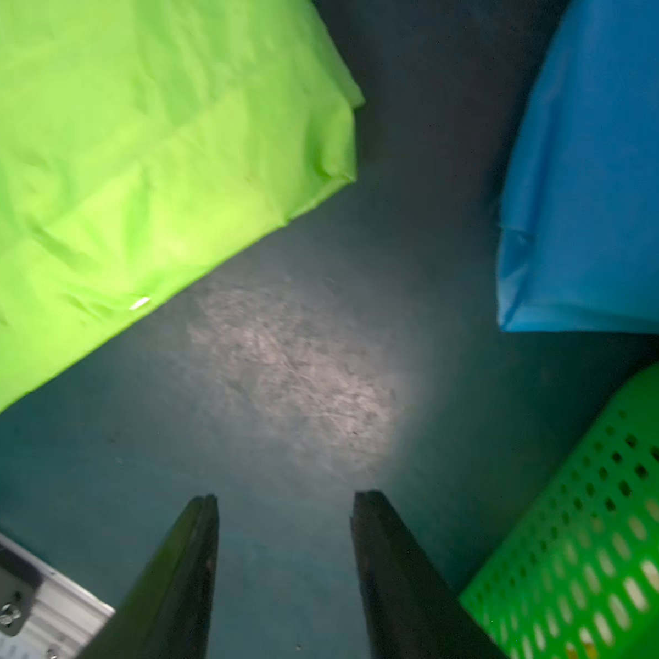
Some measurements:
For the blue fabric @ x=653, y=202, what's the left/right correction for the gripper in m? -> Looks like 0.112 meters right.
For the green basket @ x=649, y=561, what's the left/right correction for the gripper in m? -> Looks like 0.103 meters right.
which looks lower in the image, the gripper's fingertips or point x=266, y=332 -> In the image, the gripper's fingertips appear lower than point x=266, y=332.
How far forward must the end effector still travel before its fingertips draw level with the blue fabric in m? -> That'd be 0.056 meters.
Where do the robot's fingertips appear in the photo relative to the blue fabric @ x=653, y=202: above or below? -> In the photo, the robot's fingertips are below the blue fabric @ x=653, y=202.
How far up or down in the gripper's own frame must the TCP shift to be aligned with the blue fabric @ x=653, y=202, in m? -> You'd move 0.067 meters up.
